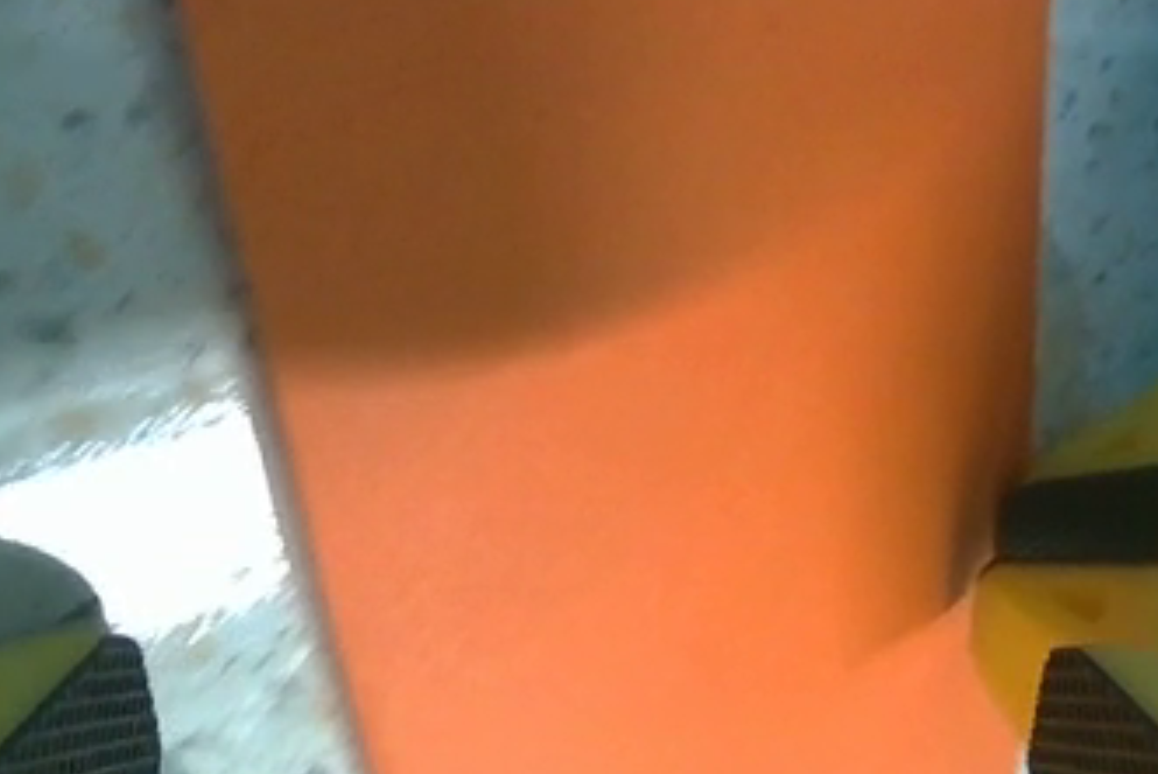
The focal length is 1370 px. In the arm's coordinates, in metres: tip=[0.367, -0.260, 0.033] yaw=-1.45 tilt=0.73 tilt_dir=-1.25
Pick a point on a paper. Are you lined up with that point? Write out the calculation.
Paper: at (610, 274)
Where the gripper would land if lowered straight down: (413, 561)
Gap right in the picture ≈ 0.020 m
Gap up in the picture ≈ 0.019 m
Picture right, in the arm's axes = (cos(yaw), sin(yaw)) = (cos(-1.45), sin(-1.45)) = (0.121, -0.993)
Picture up, in the arm's axes = (-sin(yaw), cos(yaw)) = (0.993, 0.121)
Move = gap right × picture right + gap up × picture up = 0.020 × (0.121, -0.993) + 0.019 × (0.993, 0.121) = (0.021, -0.018) m
Goal = tip + move = (0.367, -0.260) + (0.021, -0.018) = (0.388, -0.278) m
Distance to move = √(0.021² + (-0.018)²) = 0.028 m
Lined up (within 0.02 m)? 0.028 ≥ 0.02, so no
